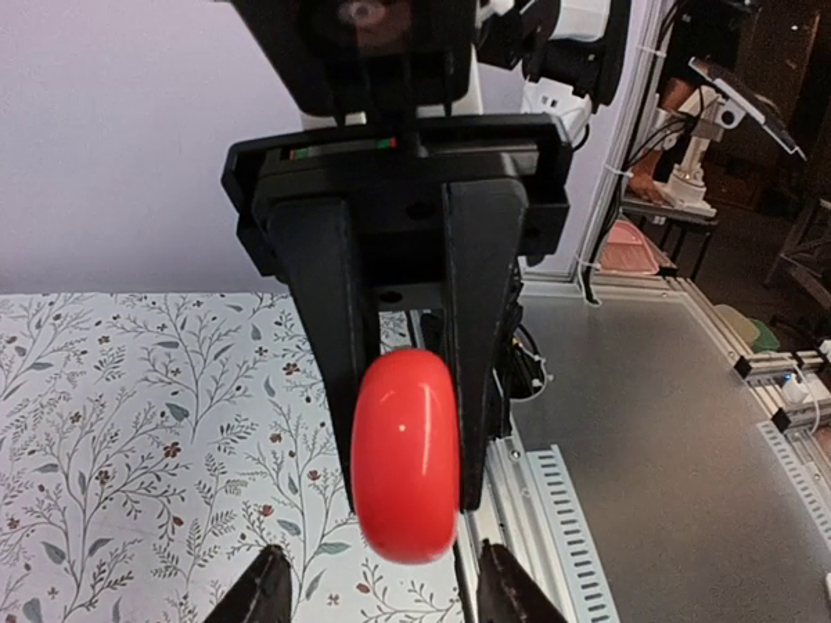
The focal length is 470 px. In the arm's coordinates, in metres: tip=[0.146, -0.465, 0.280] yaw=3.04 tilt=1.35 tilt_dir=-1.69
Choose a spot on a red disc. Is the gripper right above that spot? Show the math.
Red disc: pixel (406, 450)
Where the gripper would land: (385, 564)
Offset right in the image ≈ 0.001 m
Offset up in the image ≈ 0.010 m
Image right, in the arm's axes = (cos(yaw), sin(yaw)) = (cos(3.04), sin(3.04)) = (-0.995, 0.101)
Image up, in the arm's axes = (-sin(yaw), cos(yaw)) = (-0.101, -0.995)
Move = offset right × image right + offset up × image up = 0.001 × (-0.995, 0.101) + 0.010 × (-0.101, -0.995) = (-0.002, -0.010) m
Target = tip + move = (0.146, -0.465) + (-0.002, -0.010) = (0.144, -0.475) m
Distance to move = √((-0.002)² + (-0.010)²) = 0.010 m
Lined up (within 0.02 m)? 0.010 < 0.02, so yes
